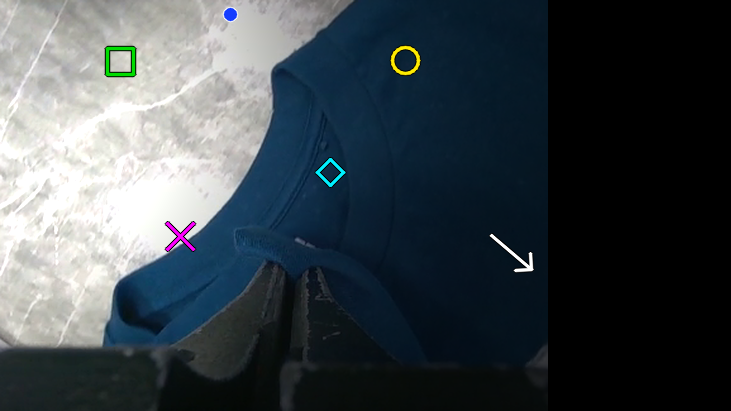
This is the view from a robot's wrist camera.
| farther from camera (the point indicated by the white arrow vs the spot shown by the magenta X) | the spot shown by the magenta X |
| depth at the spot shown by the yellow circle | 22.5 cm |
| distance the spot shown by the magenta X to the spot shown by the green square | 9.4 cm |
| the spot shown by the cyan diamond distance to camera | 23.7 cm |
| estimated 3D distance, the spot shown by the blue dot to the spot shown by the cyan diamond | 9.1 cm |
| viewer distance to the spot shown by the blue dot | 24.2 cm |
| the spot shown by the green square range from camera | 25.6 cm |
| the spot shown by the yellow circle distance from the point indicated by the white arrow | 11.4 cm |
